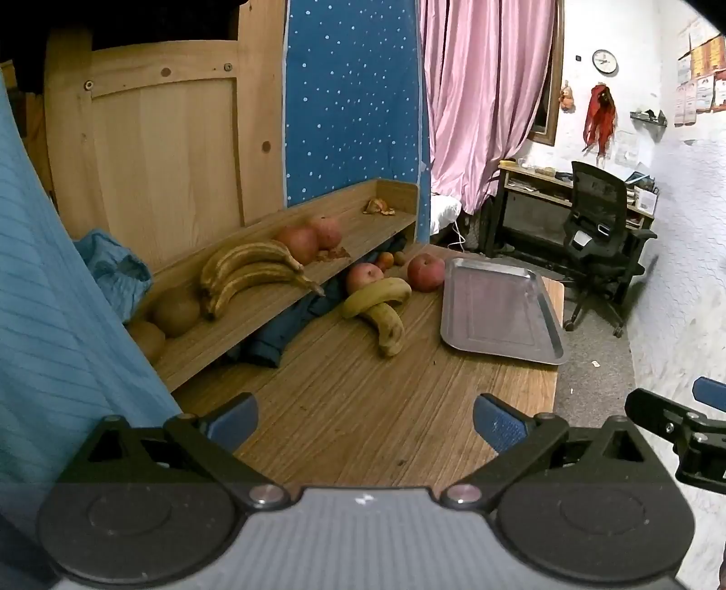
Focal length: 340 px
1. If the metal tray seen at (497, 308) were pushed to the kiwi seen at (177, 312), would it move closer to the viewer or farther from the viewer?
closer
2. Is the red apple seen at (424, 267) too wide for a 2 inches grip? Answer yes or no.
yes
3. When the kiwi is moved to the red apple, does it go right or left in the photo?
right
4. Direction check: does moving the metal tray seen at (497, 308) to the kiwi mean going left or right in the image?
left
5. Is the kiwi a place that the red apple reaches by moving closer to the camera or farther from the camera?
closer
